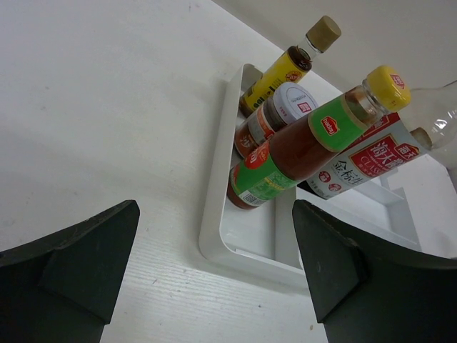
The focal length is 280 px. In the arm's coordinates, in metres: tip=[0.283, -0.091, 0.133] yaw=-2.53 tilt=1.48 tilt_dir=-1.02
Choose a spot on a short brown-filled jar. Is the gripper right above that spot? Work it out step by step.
Short brown-filled jar: pixel (290, 103)
Going straight down, the gripper lands at: (140, 261)
Error right in the image ≈ 0.099 m
Error up in the image ≈ 0.154 m
Image right, in the arm's axes = (cos(yaw), sin(yaw)) = (cos(-2.53), sin(-2.53)) = (-0.819, -0.574)
Image up, in the arm's axes = (-sin(yaw), cos(yaw)) = (0.574, -0.819)
Move = error right × image right + error up × image up = 0.099 × (-0.819, -0.574) + 0.154 × (0.574, -0.819) = (0.007, -0.183) m
Target = tip + move = (0.283, -0.091) + (0.007, -0.183) = (0.290, -0.274) m
Distance to move = √(0.007² + (-0.183)²) = 0.183 m
Lined up (within 0.02 m)? 0.183 ≥ 0.02, so no
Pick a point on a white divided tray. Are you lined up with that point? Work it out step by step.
White divided tray: pixel (254, 241)
Going straight down, the gripper lands at: (140, 261)
Error right in the image ≈ 0.121 m
Error up in the image ≈ 0.040 m
Image right, in the arm's axes = (cos(yaw), sin(yaw)) = (cos(-2.53), sin(-2.53)) = (-0.819, -0.574)
Image up, in the arm's axes = (-sin(yaw), cos(yaw)) = (0.574, -0.819)
Move = error right × image right + error up × image up = 0.121 × (-0.819, -0.574) + 0.040 × (0.574, -0.819) = (-0.076, -0.102) m
Target = tip + move = (0.283, -0.091) + (-0.076, -0.102) = (0.207, -0.193) m
Distance to move = √((-0.076)² + (-0.102)²) = 0.127 m
Lined up (within 0.02 m)? 0.127 ≥ 0.02, so no
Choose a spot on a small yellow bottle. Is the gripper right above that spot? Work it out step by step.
Small yellow bottle: pixel (293, 66)
Going straight down, the gripper lands at: (140, 261)
Error right in the image ≈ 0.107 m
Error up in the image ≈ 0.213 m
Image right, in the arm's axes = (cos(yaw), sin(yaw)) = (cos(-2.53), sin(-2.53)) = (-0.819, -0.574)
Image up, in the arm's axes = (-sin(yaw), cos(yaw)) = (0.574, -0.819)
Move = error right × image right + error up × image up = 0.107 × (-0.819, -0.574) + 0.213 × (0.574, -0.819) = (0.035, -0.236) m
Target = tip + move = (0.283, -0.091) + (0.035, -0.236) = (0.318, -0.327) m
Distance to move = √(0.035² + (-0.236)²) = 0.239 m
Lined up (within 0.02 m)? 0.239 ≥ 0.02, so no
